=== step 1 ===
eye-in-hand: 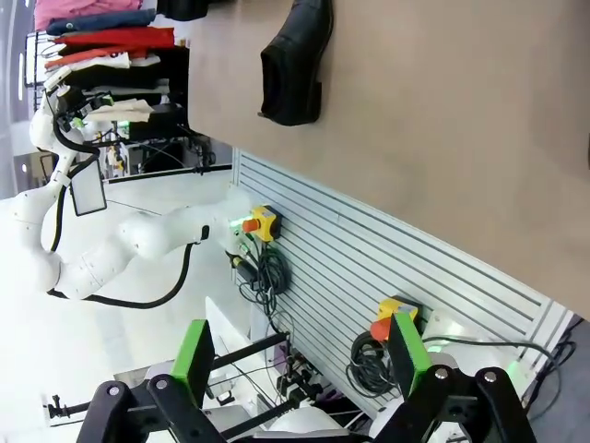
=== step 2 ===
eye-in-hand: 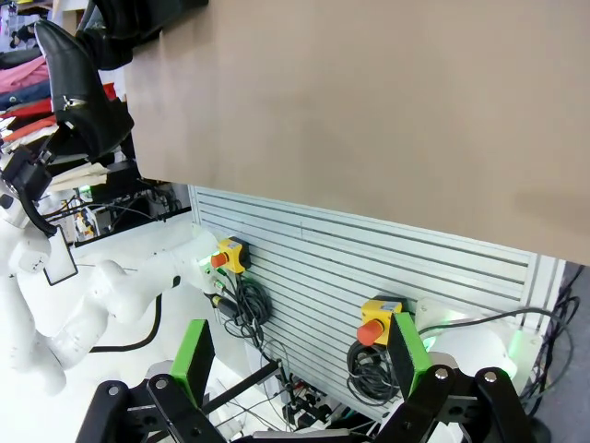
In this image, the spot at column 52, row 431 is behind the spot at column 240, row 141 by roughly 14 in.
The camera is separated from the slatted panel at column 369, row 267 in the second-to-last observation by 29 in.
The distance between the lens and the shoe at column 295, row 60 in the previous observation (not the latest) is 19 in.
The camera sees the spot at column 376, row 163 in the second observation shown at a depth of 16 in.
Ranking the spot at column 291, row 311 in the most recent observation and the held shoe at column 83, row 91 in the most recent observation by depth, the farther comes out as the spot at column 291, row 311 in the most recent observation.
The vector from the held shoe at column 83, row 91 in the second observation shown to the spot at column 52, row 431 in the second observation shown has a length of 53 in.
